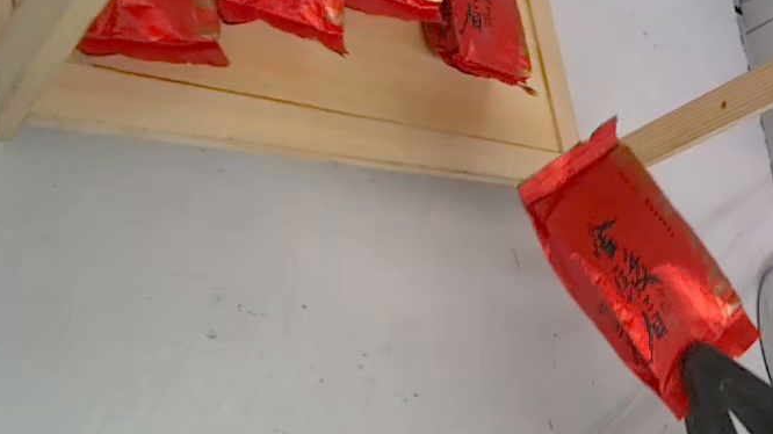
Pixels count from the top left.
Q: What would you say the width of the red pouch at column 642, row 277 is?
A: 0.03 meters
B: 0.05 meters
A: B
Q: Okay, and how long is the red pouch at column 642, row 277?
A: 0.08 meters
B: 0.04 meters
A: A
